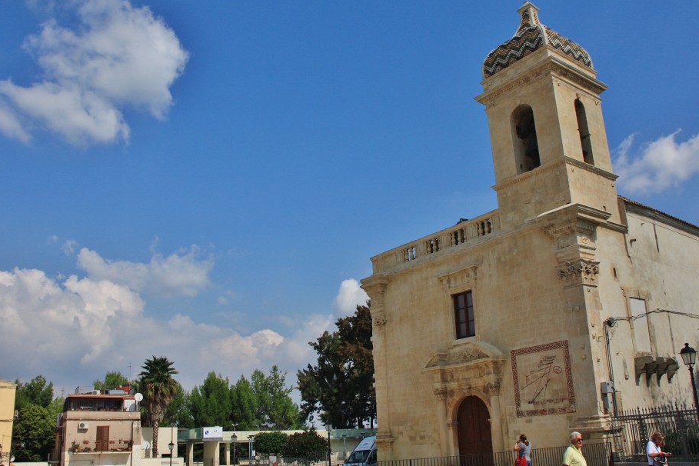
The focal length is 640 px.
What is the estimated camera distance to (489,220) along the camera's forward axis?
2063 cm

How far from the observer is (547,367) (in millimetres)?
17731

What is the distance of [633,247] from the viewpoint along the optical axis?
19534 mm

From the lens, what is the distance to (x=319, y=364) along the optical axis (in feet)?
173

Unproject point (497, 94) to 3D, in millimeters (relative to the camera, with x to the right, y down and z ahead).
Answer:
(4889, -4571, 21270)

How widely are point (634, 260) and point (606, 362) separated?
4025mm

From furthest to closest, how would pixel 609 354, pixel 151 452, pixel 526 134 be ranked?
pixel 151 452, pixel 526 134, pixel 609 354

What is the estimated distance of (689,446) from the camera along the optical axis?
1634 cm

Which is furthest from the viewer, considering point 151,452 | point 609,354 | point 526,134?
point 151,452

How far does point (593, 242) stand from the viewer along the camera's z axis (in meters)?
18.0

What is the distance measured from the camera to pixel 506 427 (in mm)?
18632

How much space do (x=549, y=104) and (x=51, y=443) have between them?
54.6 m

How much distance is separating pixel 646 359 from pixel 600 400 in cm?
240

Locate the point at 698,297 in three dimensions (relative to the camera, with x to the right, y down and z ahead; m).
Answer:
(11.73, 2.19, 21.73)

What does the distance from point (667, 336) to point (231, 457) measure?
44894 millimetres

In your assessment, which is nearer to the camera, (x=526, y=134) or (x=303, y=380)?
(x=526, y=134)

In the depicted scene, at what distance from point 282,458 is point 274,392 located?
37.3 meters

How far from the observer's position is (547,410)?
17.5 meters

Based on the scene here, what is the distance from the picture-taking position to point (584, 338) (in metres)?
16.8

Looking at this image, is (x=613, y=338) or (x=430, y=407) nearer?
(x=613, y=338)

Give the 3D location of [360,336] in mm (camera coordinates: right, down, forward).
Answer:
(804, 7740, 48064)

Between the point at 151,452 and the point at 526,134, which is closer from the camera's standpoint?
the point at 526,134

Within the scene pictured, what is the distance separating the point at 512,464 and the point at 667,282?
7.78 m
